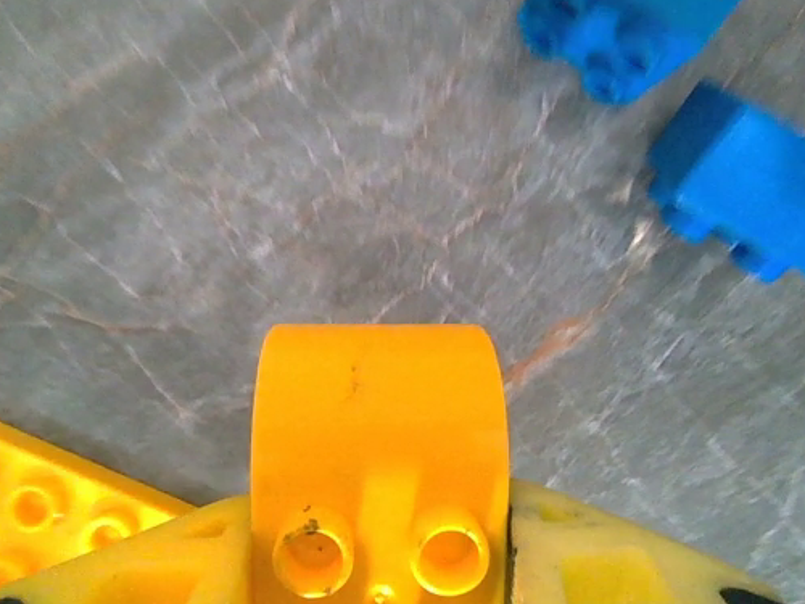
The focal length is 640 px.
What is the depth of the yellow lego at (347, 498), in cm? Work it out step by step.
True span ≈ 3.1 cm
Edge pixels: (251, 498), (507, 498)
Span in the image = 507 - 251 = 256 px
Depth = focal length * true span / span in the image = 640 * 3.1 / 256 = 7.8 cm
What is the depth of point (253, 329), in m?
0.137
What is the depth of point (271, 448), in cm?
7.6
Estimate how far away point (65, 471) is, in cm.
12.6
